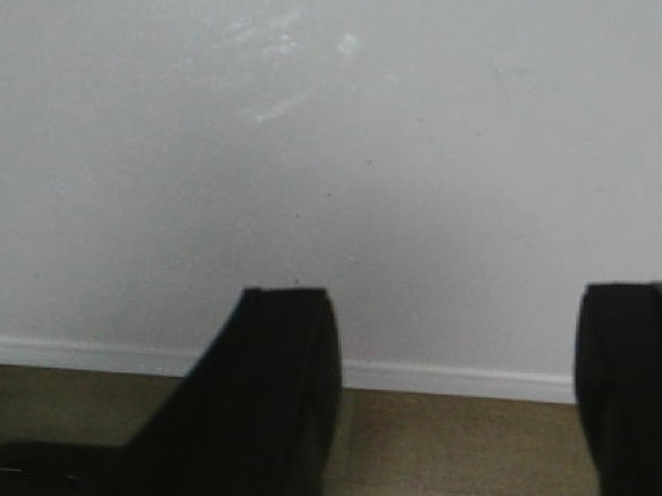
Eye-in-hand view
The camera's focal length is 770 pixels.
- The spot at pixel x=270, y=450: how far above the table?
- 225 mm.
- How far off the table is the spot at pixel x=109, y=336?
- 0 mm.
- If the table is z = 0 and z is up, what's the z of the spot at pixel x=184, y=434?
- 222 mm.
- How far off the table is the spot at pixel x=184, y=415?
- 220 mm.
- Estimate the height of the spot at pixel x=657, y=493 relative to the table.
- 229 mm.
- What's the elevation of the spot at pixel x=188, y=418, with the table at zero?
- 221 mm.
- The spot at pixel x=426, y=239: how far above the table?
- 0 mm.
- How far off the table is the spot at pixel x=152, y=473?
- 226 mm.
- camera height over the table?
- 310 mm.
